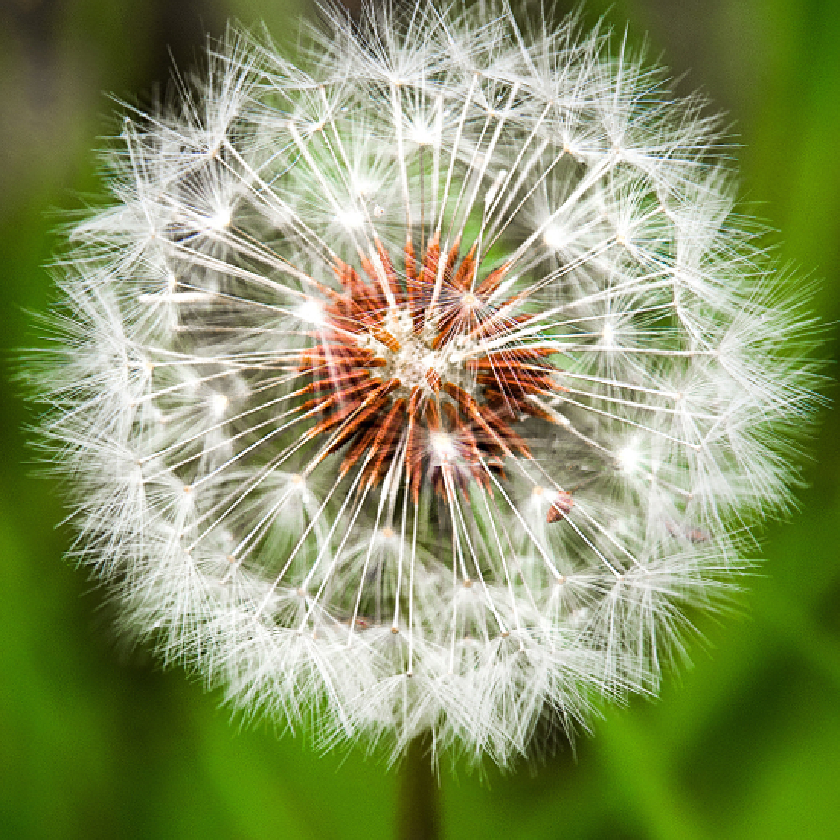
The range from the camera to the spiky center disc is 2 inches.
The range from the camera to the spot at pixel (331, 328) is 2 inches.
The range from the camera to the spot at pixel (520, 304) is 2 inches.
The range from the camera to the spot at pixel (705, 432) is 2 inches.
